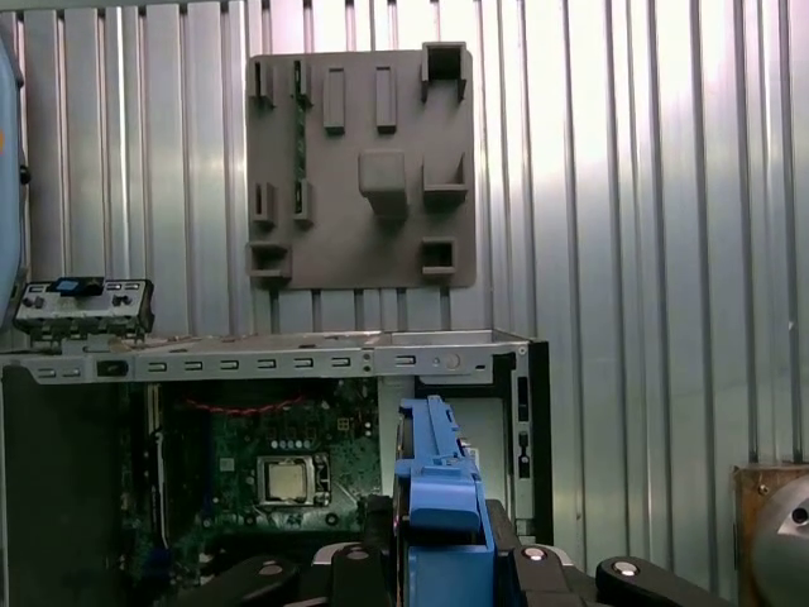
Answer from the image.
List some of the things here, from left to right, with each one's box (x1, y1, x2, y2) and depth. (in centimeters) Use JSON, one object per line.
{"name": "green motherboard", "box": [121, 379, 382, 606], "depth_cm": 44.8}
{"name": "gray plastic holder board", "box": [245, 43, 477, 290], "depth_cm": 31.9}
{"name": "brown wooden box", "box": [734, 463, 809, 607], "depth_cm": 44.6}

